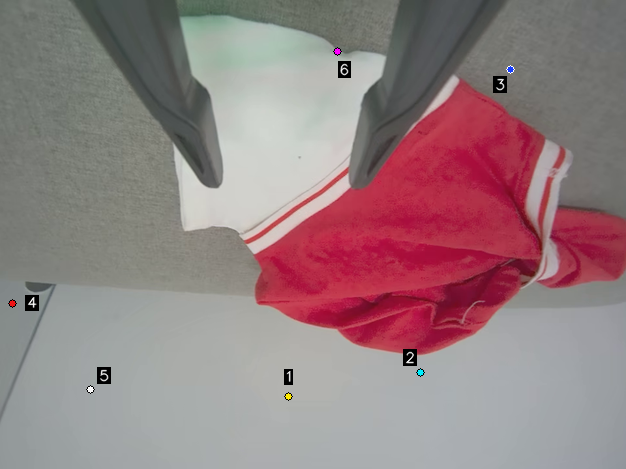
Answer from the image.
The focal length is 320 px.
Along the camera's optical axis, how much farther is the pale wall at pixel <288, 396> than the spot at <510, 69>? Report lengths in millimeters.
around 263 mm
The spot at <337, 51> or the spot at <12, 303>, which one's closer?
the spot at <337, 51>
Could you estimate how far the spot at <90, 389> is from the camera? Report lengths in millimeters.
around 377 mm
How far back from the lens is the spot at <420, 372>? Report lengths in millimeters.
around 504 mm
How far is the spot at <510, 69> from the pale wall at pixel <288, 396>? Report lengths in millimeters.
around 426 mm
